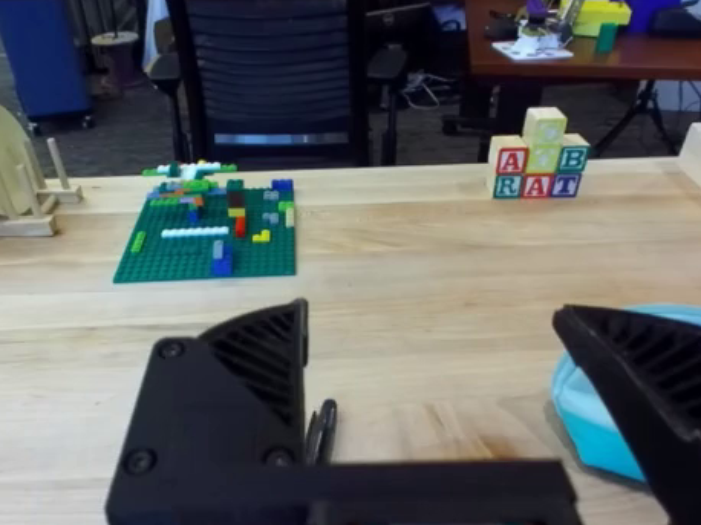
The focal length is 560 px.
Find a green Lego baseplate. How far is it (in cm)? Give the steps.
Position in the image: (163, 259)
Edges: (128, 238), (294, 231)
Apparent span = sqrt((294 - 128)**2 + (238 - 231)**2) = 166 px
Real span ~ 15.6 cm
Distance = focal length * real span / apparent span = 560 * 15.6 / 166 = 52.6 cm
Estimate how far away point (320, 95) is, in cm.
136.4
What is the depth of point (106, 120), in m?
3.017
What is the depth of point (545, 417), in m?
0.358
